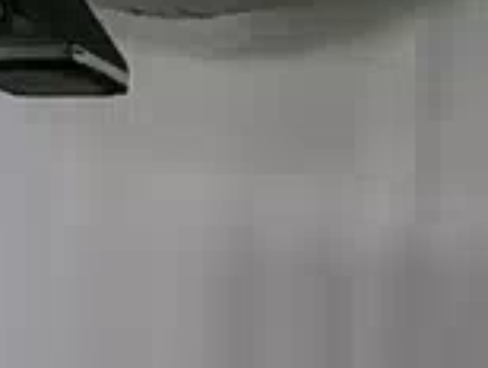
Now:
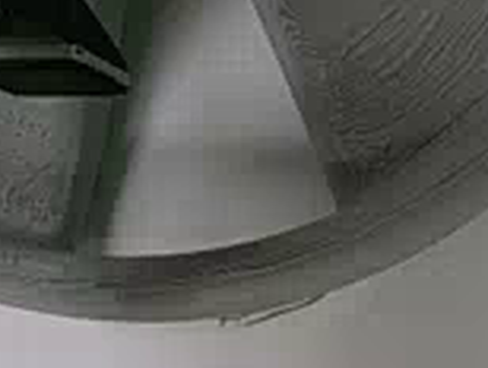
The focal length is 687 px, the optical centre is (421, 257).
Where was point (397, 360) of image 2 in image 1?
[256, 96]
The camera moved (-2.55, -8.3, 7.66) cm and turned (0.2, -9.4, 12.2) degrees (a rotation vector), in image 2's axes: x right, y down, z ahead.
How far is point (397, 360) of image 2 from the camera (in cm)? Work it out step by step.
Same point in image 1: (256, 96)
Lens distortion: small
Corrected for the turn = (256, 96) rotated by (-0.2, 9.4, -12.2) degrees = (342, 129)
Shift in y = 129 - 360 = -231 px
Pixels from centre = 129 - 257 = -128 px
Depth = (focal length * move down - pixels from centre * move ahead) / shift = (687 * (-8.3) - (-128) * 7.66) / (-231) = (-5702.1 - (-980.48)) / (-231) = -4721.62 / (-231) = 20.4 cm
